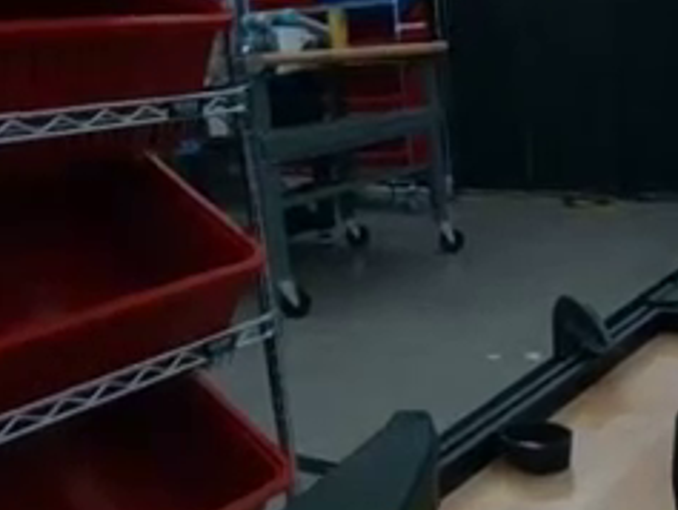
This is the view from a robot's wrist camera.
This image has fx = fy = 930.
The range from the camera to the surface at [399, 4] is 185.9 in.
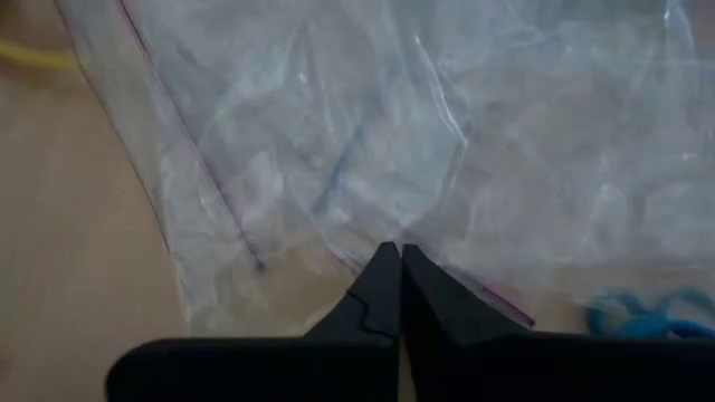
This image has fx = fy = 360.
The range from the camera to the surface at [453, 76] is 5.5 in.
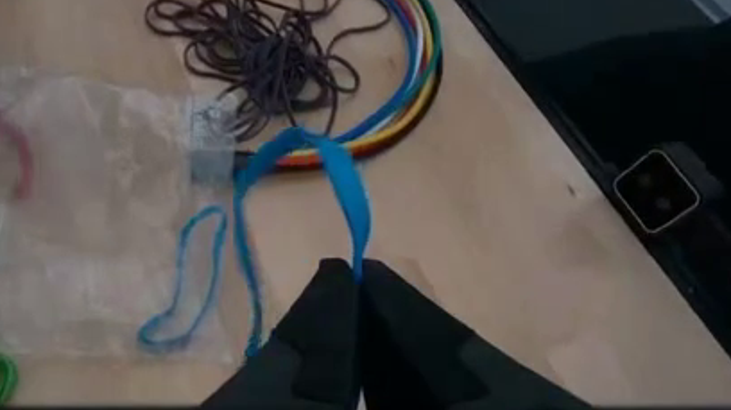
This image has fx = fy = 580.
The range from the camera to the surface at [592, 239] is 15.3 in.
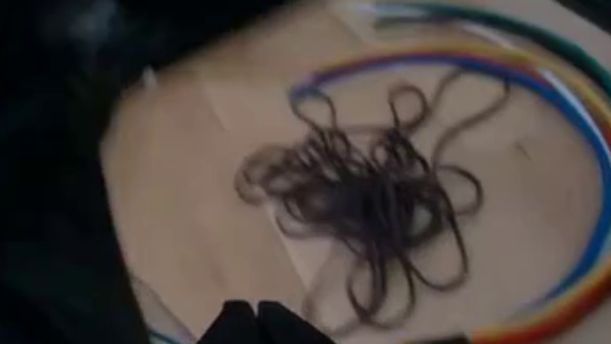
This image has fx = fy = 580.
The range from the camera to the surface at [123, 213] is 16.3 in.
